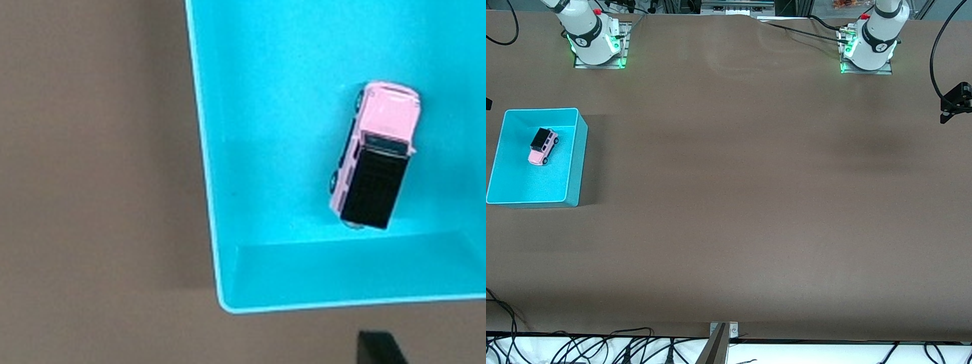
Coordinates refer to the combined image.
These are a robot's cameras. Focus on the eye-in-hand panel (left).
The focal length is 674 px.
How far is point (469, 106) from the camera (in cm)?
56.7
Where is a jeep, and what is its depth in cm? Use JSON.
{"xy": [377, 156], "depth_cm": 55.9}
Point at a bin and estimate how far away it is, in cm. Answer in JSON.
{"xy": [203, 120], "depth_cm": 50.8}
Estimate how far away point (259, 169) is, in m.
0.623
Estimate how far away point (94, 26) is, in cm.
59.7
